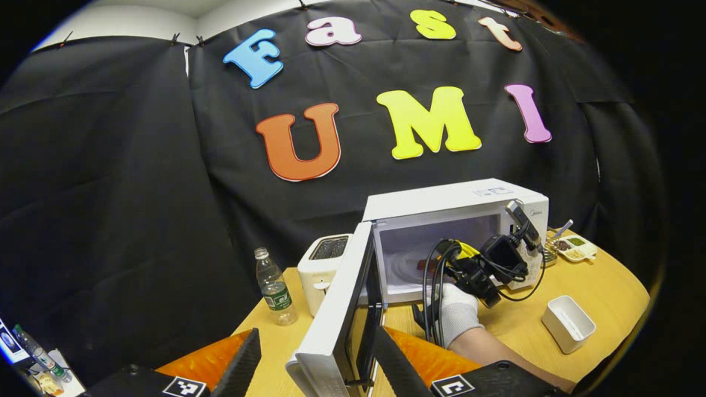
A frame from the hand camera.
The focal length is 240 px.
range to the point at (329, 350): 125 mm.
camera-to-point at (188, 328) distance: 544 mm.
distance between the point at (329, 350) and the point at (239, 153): 818 mm.
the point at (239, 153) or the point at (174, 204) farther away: The point at (239, 153).
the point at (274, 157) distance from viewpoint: 788 mm.
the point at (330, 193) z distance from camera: 807 mm.
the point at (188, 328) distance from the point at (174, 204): 489 mm.
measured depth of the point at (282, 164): 792 mm.
